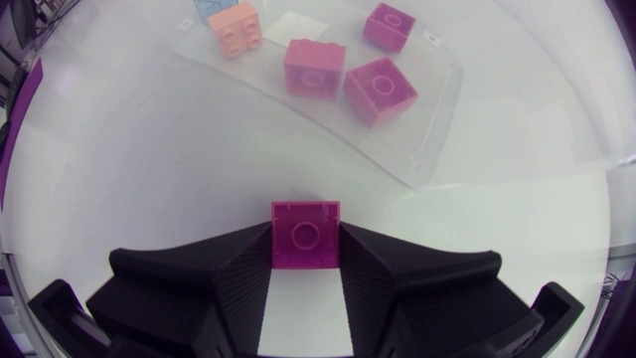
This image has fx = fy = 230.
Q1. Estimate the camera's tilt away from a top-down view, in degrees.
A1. 11

